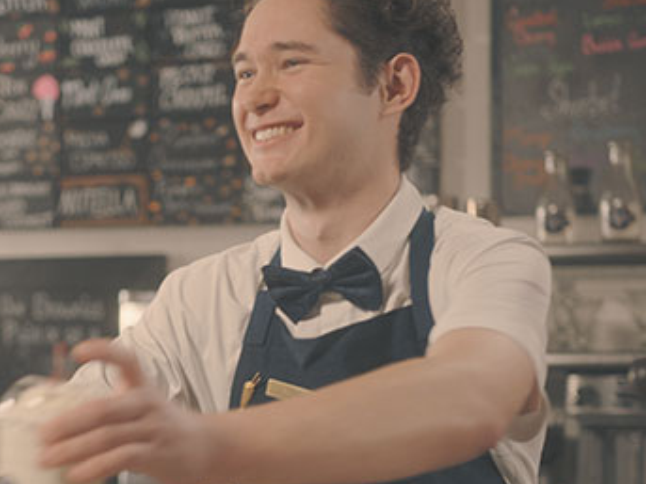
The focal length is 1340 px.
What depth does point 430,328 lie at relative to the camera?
1659 millimetres

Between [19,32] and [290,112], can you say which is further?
[19,32]

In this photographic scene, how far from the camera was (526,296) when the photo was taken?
139 centimetres

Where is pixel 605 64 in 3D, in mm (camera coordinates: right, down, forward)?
(776, -489, 3798)

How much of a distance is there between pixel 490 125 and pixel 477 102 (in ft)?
0.28

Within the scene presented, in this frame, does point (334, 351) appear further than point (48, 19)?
No

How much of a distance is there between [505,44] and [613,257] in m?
0.75

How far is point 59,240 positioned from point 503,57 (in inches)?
56.1

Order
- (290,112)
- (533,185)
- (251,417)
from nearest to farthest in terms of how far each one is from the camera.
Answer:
(251,417)
(290,112)
(533,185)

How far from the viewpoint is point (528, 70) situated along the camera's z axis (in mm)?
3835

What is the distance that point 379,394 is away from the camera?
1.11 m

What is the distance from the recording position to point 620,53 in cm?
380

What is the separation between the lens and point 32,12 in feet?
13.5

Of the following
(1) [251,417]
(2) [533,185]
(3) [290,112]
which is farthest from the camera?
(2) [533,185]

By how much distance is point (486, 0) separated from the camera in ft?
12.8

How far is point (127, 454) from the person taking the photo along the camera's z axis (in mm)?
906

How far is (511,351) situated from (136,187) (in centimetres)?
283

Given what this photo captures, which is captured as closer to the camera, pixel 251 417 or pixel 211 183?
pixel 251 417

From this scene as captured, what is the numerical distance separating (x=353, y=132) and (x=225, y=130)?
2.32 m

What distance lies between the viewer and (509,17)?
3.86 m

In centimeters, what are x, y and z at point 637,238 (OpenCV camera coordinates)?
(81, -1, 354)

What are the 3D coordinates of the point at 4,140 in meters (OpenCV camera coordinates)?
(-0.99, -0.32, 4.08)

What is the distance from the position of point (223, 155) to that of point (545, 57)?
3.15ft
